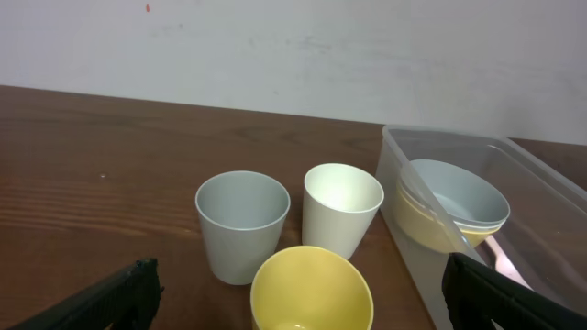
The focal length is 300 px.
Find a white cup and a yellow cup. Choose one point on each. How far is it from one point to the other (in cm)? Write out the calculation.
White cup: pixel (343, 191), depth ≈ 32.1 cm
Yellow cup: pixel (310, 293), depth ≈ 22.6 cm
Gap in the image plane ≈ 8.1 cm
Depth gap = 32.1 - 22.6 = 9.5 cm
Distance = sqrt(gap in the image plane^2 + depth gap^2) = sqrt(8.1^2 + 9.5^2) = 12.5 cm
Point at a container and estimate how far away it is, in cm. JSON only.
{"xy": [541, 236], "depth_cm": 33.7}
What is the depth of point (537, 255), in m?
0.34
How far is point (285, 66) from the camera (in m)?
0.55
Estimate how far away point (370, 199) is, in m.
0.29
